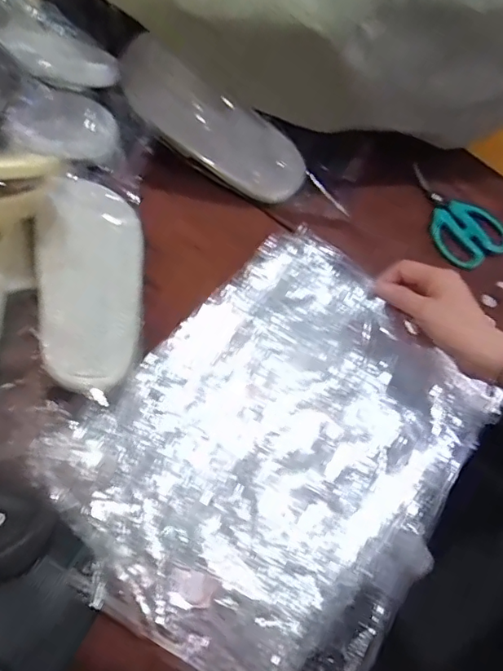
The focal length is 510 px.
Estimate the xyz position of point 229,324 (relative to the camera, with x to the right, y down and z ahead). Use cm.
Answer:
(-2.5, -1.2, 57.3)

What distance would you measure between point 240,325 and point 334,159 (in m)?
0.266

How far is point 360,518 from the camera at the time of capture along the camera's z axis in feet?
1.625

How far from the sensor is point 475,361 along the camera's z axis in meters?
0.454

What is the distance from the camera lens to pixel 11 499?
0.452 meters

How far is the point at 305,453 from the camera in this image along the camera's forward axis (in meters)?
0.522

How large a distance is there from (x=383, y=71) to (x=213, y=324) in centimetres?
30.5

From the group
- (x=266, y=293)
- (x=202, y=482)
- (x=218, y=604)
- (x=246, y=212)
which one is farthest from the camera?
(x=246, y=212)

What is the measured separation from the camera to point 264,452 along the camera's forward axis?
526 millimetres

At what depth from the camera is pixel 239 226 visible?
64.5 cm

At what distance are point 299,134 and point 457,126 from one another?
0.596 ft

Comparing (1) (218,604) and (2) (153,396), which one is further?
(2) (153,396)

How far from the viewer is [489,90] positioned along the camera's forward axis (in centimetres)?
54.7

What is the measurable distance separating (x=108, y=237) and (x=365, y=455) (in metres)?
0.366

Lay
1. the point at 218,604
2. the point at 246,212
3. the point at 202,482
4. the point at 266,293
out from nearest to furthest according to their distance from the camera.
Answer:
1. the point at 218,604
2. the point at 202,482
3. the point at 266,293
4. the point at 246,212

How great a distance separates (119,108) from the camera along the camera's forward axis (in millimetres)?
642

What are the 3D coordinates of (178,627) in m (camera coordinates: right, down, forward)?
(-0.063, 0.253, 0.442)

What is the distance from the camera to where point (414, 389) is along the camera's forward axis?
1.760 ft

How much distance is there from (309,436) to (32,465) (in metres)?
0.272

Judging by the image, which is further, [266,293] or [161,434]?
[266,293]

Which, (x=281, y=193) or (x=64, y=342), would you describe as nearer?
(x=64, y=342)

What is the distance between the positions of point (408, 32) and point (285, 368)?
0.341 m

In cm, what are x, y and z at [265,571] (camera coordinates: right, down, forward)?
(1.2, 21.8, 47.4)
